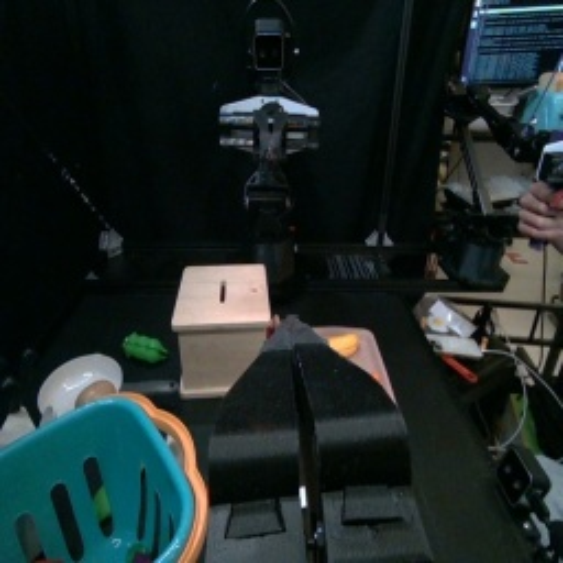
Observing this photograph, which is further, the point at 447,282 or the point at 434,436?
the point at 447,282

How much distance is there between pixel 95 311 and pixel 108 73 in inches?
19.74

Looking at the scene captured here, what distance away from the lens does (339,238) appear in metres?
0.997

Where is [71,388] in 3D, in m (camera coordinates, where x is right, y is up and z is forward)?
(-0.320, -0.122, 0.532)

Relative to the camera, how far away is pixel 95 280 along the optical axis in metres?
0.791

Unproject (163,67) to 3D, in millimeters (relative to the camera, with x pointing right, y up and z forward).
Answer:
(-295, 430, 897)

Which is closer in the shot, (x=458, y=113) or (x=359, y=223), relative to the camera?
(x=458, y=113)

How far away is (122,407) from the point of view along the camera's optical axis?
0.365m

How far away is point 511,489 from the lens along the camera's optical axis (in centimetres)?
42.4

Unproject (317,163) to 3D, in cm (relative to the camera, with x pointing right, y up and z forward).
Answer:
(11.5, 24.8, 93.8)

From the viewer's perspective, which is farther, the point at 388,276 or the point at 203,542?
the point at 388,276

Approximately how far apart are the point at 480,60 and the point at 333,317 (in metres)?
0.551

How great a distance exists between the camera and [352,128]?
0.906 m

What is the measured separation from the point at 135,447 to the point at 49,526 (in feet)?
0.339

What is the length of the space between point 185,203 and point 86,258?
0.954 ft

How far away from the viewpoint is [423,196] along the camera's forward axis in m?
0.951

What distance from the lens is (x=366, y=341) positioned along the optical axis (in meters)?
0.639

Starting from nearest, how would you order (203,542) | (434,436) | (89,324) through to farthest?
1. (203,542)
2. (434,436)
3. (89,324)

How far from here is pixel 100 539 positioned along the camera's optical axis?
1.264 ft

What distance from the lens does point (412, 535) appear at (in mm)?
65

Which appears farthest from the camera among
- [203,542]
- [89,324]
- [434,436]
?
[89,324]

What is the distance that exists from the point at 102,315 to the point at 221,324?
34.2 centimetres

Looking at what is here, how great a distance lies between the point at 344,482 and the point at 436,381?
0.572m
